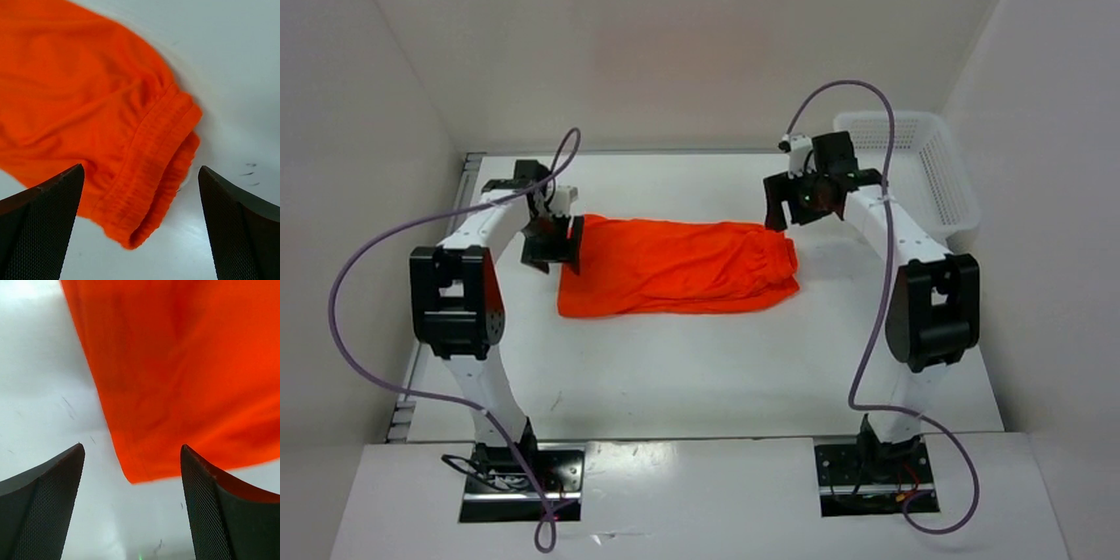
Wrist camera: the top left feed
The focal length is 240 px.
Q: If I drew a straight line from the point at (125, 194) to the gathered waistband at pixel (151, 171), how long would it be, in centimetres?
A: around 3 cm
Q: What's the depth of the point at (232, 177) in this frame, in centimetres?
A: around 26 cm
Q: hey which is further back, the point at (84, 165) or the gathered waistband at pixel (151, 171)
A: the point at (84, 165)
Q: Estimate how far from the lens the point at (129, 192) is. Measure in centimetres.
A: around 24 cm
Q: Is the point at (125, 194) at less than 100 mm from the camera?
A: nope
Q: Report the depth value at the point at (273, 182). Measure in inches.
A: around 10 in
